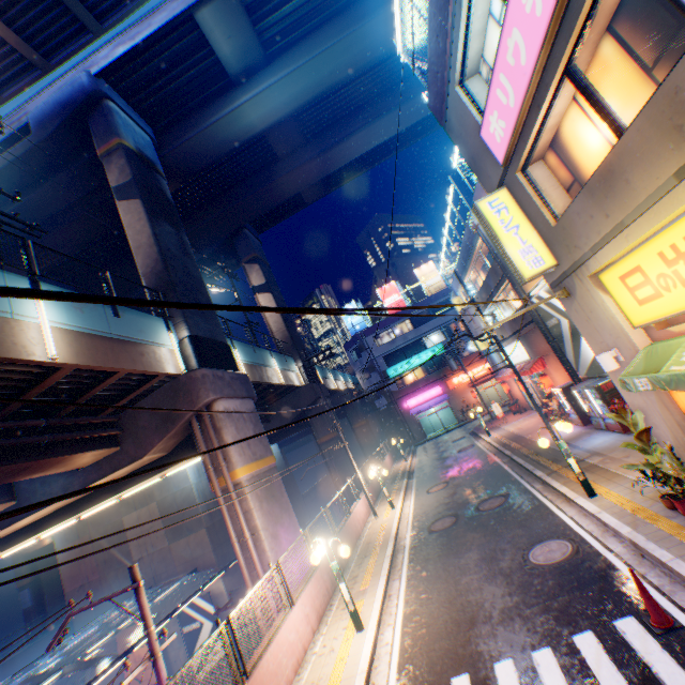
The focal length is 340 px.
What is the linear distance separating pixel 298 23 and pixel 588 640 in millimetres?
27312

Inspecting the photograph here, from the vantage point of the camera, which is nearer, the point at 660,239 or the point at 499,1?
the point at 660,239

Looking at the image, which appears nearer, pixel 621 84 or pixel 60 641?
pixel 621 84

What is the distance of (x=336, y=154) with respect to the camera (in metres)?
27.1

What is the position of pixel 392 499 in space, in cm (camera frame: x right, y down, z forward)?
(295, 929, 2030)

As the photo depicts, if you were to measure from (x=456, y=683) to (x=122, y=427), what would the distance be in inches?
528

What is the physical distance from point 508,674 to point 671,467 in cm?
501

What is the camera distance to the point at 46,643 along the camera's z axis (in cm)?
2222

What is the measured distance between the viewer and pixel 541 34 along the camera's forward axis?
5.47m

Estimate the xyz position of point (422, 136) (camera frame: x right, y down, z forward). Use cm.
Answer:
(740, -1912, 3178)

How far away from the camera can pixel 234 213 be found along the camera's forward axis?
28172 millimetres

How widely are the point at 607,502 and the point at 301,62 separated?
2490 cm

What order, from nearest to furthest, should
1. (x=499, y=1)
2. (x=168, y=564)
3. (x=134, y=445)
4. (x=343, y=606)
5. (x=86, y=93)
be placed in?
(x=499, y=1), (x=343, y=606), (x=134, y=445), (x=86, y=93), (x=168, y=564)

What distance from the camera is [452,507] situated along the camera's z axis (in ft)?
49.0

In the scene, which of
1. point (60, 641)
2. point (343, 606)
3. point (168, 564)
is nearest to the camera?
point (60, 641)

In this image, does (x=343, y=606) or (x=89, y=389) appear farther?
(x=89, y=389)

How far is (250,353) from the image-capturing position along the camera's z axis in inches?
812

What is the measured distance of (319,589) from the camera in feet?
35.4

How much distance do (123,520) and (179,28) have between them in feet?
99.8

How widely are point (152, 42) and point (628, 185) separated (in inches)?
871

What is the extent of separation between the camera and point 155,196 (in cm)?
1731

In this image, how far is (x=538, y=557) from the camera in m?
8.64

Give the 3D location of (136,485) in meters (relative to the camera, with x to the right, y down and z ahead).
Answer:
(-8.92, 6.18, 14.82)
